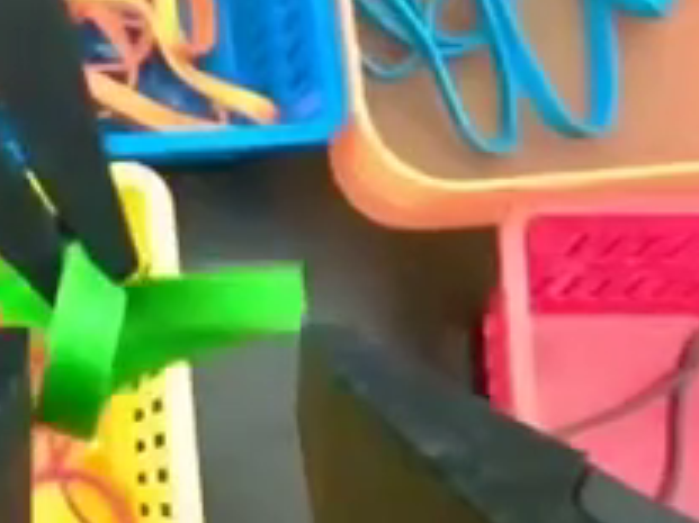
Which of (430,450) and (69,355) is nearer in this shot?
(430,450)

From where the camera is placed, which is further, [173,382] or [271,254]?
[271,254]

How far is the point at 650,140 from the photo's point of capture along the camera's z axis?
0.302m

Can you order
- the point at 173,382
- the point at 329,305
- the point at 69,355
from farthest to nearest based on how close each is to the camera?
the point at 329,305, the point at 173,382, the point at 69,355

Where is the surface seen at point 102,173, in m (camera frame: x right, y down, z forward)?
(-0.024, -0.009, 0.107)

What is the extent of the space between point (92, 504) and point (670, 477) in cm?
13.3

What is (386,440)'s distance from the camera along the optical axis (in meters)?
0.087

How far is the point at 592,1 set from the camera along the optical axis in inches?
12.07

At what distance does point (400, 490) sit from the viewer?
0.085 m

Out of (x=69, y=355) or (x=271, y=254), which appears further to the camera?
(x=271, y=254)

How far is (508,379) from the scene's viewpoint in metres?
0.231

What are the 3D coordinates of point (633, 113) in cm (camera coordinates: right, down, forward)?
(6.9, -3.8, 30.3)

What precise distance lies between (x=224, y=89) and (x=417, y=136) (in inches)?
2.22

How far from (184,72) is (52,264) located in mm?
161

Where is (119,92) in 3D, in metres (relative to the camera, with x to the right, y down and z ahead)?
(-0.056, -0.042, 0.265)

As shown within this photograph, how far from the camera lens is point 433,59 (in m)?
0.288

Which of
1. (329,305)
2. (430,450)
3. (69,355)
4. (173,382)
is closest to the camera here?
(430,450)

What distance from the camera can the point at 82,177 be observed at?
4.18 inches

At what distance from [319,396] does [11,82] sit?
4.1cm

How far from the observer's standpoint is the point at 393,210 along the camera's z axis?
10.02 inches

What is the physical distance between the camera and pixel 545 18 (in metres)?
0.305

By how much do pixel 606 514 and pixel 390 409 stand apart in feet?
0.063

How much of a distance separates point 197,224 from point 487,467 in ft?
0.684
